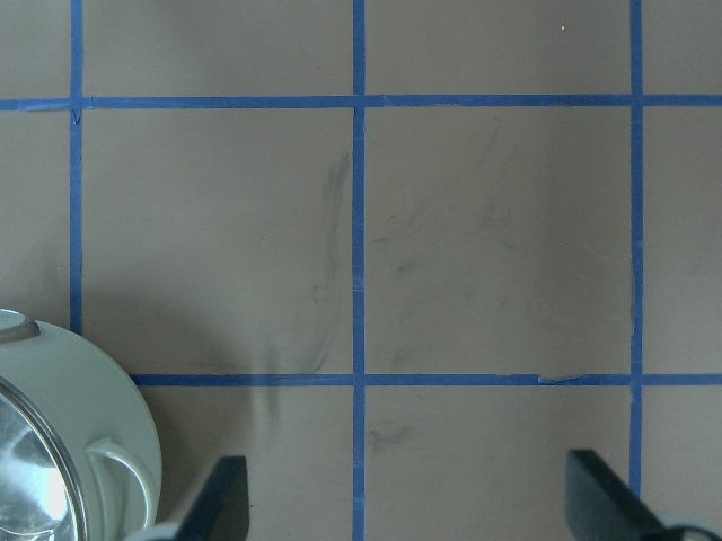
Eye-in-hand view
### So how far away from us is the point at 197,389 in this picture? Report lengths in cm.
44.7 cm.

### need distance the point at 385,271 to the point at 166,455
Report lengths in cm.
24.7 cm.

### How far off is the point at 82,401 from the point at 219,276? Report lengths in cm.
14.1 cm.

